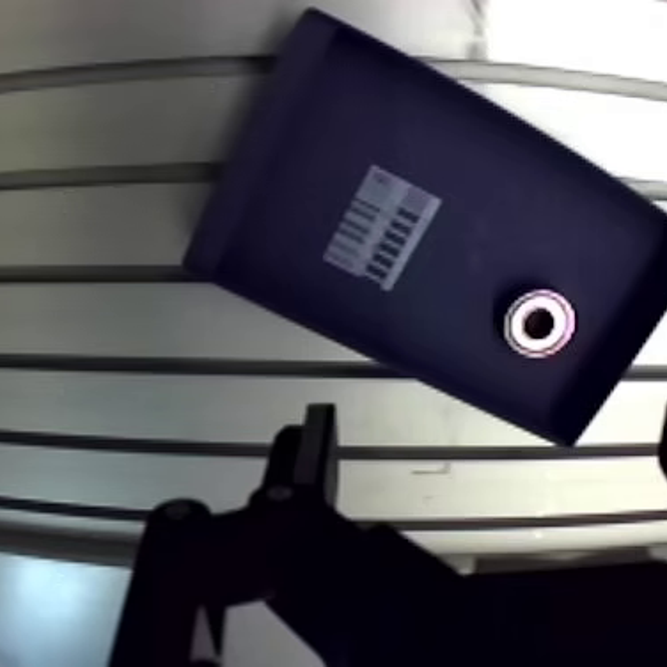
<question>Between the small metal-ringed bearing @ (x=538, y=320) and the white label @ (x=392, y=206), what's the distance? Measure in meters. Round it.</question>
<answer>Approximately 0.09 m.</answer>
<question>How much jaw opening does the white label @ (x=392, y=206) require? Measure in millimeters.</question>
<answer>Approximately 36 mm.</answer>
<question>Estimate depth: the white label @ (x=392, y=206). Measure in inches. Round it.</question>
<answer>Approximately 12 in.</answer>
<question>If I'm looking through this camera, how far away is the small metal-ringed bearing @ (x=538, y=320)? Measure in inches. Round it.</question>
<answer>Approximately 13 in.</answer>
